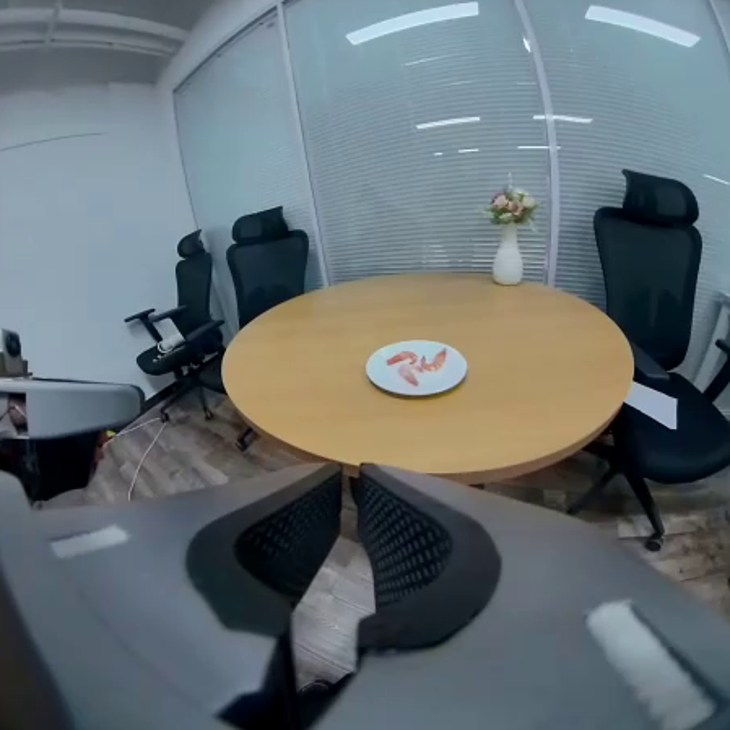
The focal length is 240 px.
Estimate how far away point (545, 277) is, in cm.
82.1
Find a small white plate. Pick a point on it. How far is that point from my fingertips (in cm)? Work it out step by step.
Where the fingertips would meet: pixel (335, 458), depth ≈ 10.7 cm
Small white plate: pixel (418, 391), depth ≈ 31.2 cm
Ahead = object depth - fingertip depth = 31.2 - 10.7 = 20.5 cm
Right of the fingertips ≈ 9.6 cm
Down from the fingertips ≈ 1.0 cm
Total distance = √(ahead² + right² + down²) = √(20.5² + 9.6² + 1.0²) = 22.7 cm
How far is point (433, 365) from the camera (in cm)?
36.3
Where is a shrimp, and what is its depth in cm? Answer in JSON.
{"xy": [404, 355], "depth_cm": 40.2}
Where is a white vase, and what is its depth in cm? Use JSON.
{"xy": [508, 264], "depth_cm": 68.8}
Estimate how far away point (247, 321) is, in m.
1.325
